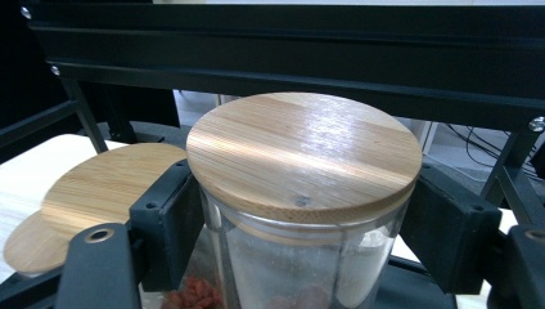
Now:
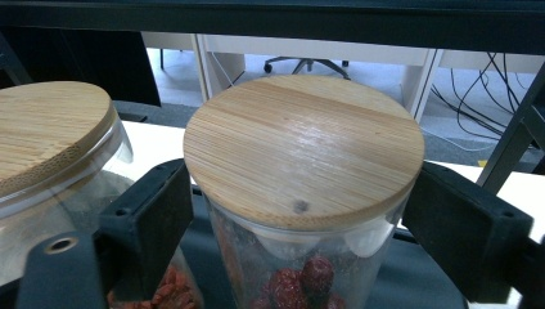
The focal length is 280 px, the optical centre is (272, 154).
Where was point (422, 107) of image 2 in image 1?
[430, 140]
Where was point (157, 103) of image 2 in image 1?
[176, 124]
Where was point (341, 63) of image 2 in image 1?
hidden
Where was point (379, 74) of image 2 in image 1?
hidden
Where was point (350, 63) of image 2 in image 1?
hidden
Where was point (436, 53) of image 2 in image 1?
hidden
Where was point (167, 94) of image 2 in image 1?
[185, 116]
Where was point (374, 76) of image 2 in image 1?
hidden
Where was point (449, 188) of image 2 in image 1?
on the gripper
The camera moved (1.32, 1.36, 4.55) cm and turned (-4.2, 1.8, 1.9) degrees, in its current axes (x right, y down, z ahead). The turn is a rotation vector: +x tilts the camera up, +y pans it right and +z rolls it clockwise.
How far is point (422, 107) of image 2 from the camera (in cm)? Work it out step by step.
Same point in image 1: (430, 140)
Lens distortion: small
With the camera's turn undone = (430, 140) rotated by (4.2, -1.8, -1.9) degrees = (419, 115)
Shift in y = 115 - 107 = 8 px, too small to triangulate
Estimated depth ~ 144.3 cm
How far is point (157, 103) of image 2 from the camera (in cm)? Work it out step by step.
Same point in image 1: (176, 124)
Lens distortion: small
With the camera's turn undone = (176, 124) rotated by (4.2, -1.8, -1.9) degrees = (164, 106)
Shift in x = 164 - 157 = 7 px, too small to triangulate
Estimated depth ~ 138.2 cm
